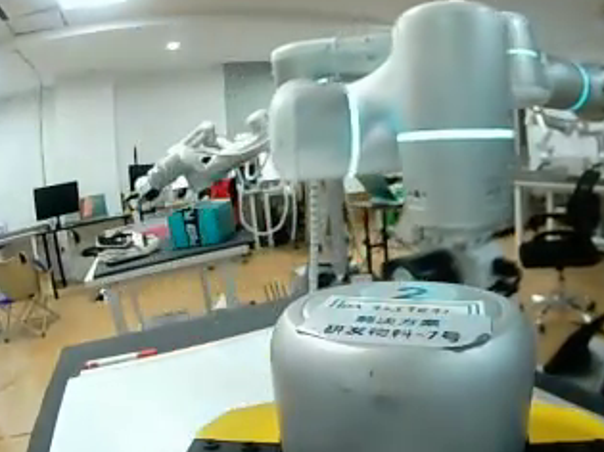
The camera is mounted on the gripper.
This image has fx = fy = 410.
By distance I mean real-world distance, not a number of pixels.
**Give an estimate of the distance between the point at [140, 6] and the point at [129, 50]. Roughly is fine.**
~3 feet

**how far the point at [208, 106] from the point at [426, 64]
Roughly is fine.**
~17 feet

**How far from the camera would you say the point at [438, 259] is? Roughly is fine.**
~1 foot

